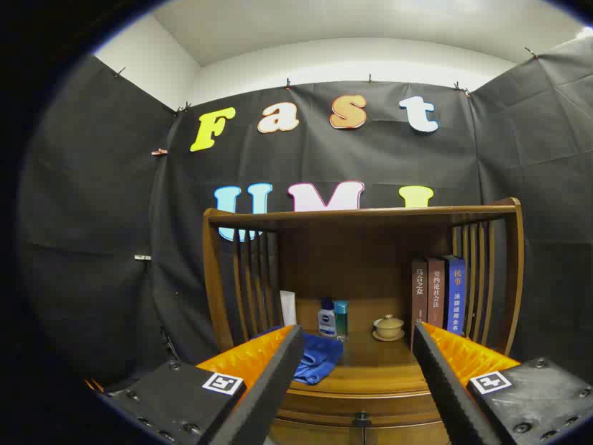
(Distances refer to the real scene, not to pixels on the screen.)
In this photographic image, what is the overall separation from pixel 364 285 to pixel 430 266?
9.09 inches

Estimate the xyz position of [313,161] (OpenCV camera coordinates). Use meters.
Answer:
(0.068, -0.338, 1.105)

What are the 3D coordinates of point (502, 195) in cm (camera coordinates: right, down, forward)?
(92.5, -16.0, 77.2)

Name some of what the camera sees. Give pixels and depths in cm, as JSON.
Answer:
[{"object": "lidded cup", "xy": [388, 326], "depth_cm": 51.7}, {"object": "blue cloth", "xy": [319, 362], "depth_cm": 39.7}, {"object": "drawer", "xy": [361, 403], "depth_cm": 29.3}, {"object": "wooden cabinet", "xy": [362, 280], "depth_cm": 63.9}]

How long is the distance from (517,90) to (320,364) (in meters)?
1.507

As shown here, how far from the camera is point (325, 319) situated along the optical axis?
611mm

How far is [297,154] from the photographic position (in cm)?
112.9

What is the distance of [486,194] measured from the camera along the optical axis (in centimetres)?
86.6

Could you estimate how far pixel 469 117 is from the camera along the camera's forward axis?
37.01 inches

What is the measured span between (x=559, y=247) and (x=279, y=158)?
132.1 cm

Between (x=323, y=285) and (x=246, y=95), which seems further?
(x=246, y=95)

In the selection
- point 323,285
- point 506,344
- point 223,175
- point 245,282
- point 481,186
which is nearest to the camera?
point 506,344

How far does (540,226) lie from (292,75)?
5.564ft

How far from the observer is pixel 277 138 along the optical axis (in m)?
1.171

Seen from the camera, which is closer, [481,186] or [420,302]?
[420,302]

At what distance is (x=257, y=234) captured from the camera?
1.973 feet

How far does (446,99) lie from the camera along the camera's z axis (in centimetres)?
99.0

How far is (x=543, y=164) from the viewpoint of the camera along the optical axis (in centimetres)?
52.2
